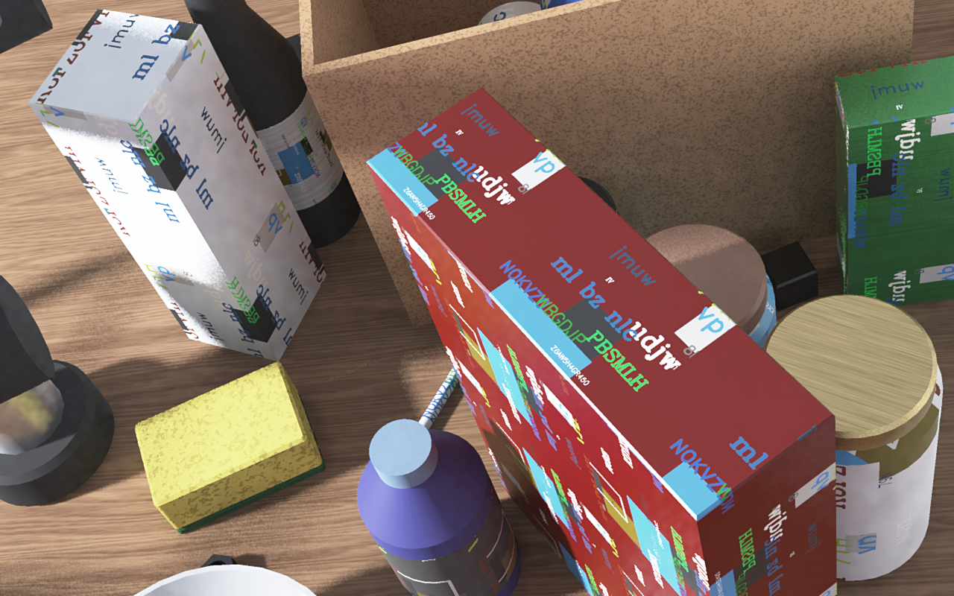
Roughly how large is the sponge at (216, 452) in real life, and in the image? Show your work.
Physical size: about 9.6 cm
Edge pixels: (149, 483), (306, 413)
Size in pixels = sqrt((306 - 149)^2 + (483 - 413)^2) = 172 px
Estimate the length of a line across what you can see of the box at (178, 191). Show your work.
Physical size: about 9.8 cm
Edge pixels: (118, 233), (258, 137)
Size in pixels = sqrt((258 - 118)^2 + (233 - 137)^2) = 170 px
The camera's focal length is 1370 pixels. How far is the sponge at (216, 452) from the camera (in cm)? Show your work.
Depth = focal length * physical size / size in pixels = 1370 * 9.6 / 172 = 76.5 cm
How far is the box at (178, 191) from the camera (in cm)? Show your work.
Depth = focal length * physical size / size in pixels = 1370 * 9.8 / 170 = 79.0 cm
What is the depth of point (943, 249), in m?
0.736
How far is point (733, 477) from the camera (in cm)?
42.7
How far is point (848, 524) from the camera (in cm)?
63.6
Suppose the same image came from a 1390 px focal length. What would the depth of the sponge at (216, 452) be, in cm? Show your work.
Depth = focal length * physical size / size in pixels = 1390 * 9.6 / 172 = 77.6 cm
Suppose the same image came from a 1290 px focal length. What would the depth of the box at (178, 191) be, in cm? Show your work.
Depth = focal length * physical size / size in pixels = 1290 * 9.8 / 170 = 74.4 cm
